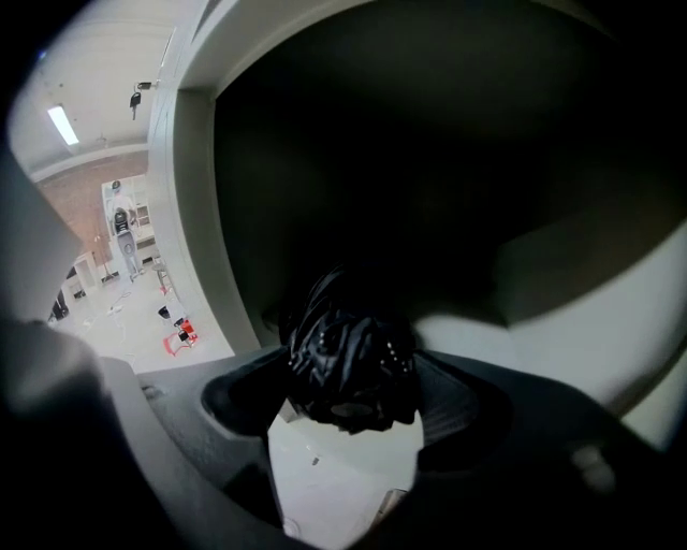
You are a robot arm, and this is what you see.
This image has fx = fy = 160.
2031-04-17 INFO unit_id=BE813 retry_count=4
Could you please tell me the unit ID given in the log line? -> BE813
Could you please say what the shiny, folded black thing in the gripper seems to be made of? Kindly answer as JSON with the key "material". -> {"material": "fabric"}
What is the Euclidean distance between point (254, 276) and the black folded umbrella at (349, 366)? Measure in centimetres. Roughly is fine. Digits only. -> 16
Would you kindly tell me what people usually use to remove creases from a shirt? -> An iron
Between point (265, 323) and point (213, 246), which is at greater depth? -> point (265, 323)
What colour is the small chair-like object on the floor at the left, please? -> Red
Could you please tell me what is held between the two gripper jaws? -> A bunched-up, shiny black object with folds is between the gripper jaws.
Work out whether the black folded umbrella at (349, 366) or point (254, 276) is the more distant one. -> point (254, 276)
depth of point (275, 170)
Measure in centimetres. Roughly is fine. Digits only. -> 16
